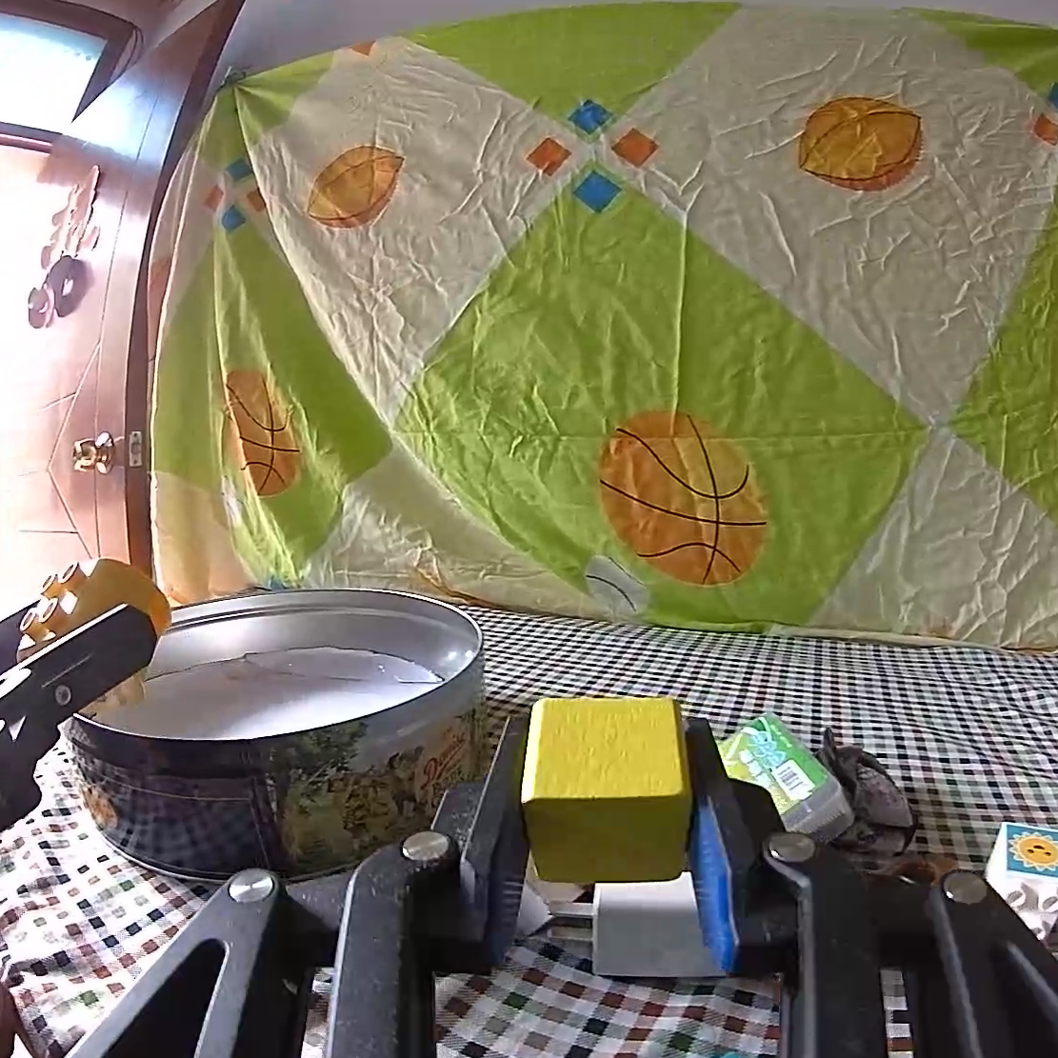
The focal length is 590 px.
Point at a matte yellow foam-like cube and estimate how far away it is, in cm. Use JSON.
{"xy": [604, 776], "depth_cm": 9.2}
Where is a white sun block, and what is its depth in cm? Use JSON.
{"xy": [1027, 867], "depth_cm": 15.5}
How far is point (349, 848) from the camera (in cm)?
21.0
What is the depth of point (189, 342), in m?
0.618
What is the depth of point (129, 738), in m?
0.165
